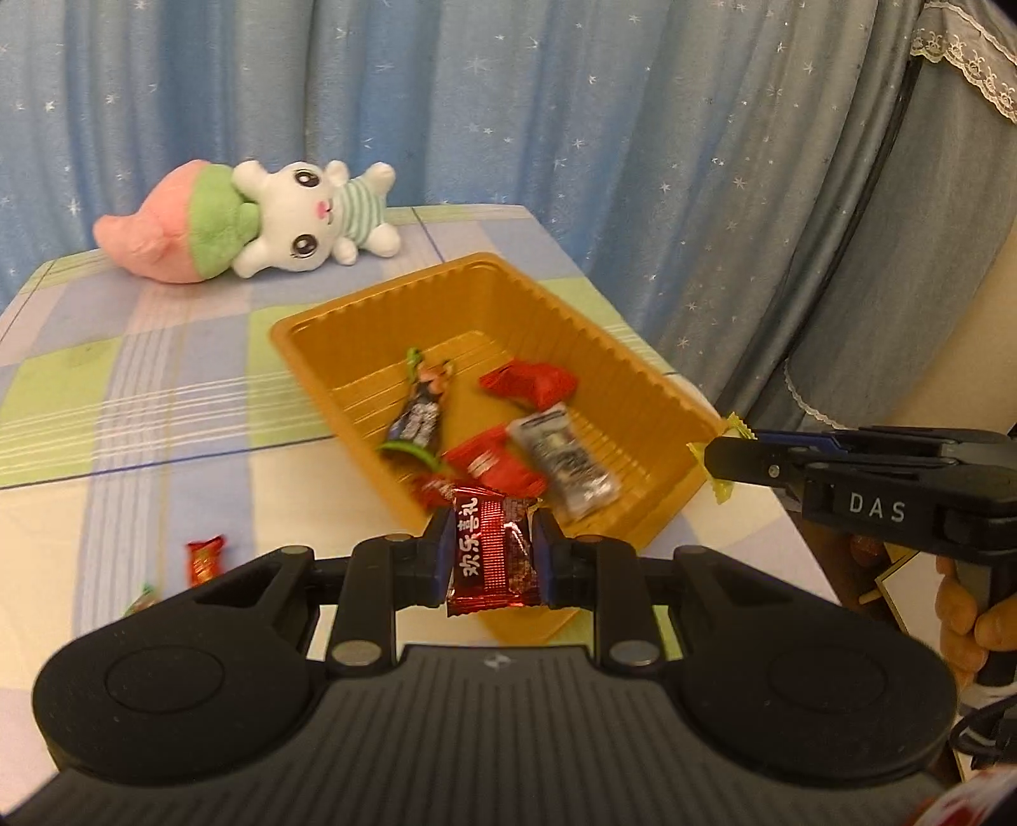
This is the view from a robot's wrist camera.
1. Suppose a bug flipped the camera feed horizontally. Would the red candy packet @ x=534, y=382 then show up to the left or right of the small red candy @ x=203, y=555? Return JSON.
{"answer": "left"}
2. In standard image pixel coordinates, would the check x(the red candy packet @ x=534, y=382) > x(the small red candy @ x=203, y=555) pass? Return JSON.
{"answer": "yes"}
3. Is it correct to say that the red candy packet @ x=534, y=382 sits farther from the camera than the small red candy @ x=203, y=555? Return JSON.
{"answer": "yes"}
